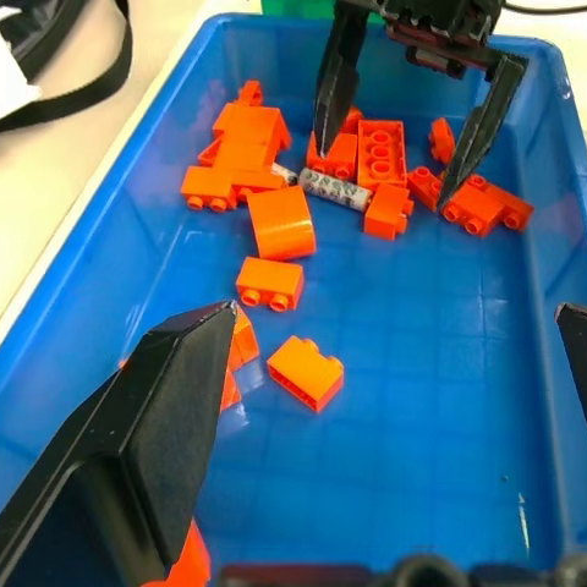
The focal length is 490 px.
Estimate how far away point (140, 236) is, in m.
0.232
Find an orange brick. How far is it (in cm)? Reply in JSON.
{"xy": [311, 376], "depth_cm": 20.8}
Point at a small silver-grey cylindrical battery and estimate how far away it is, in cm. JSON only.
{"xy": [354, 196], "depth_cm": 27.6}
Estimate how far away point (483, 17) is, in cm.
22.0
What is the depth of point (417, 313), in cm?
24.3
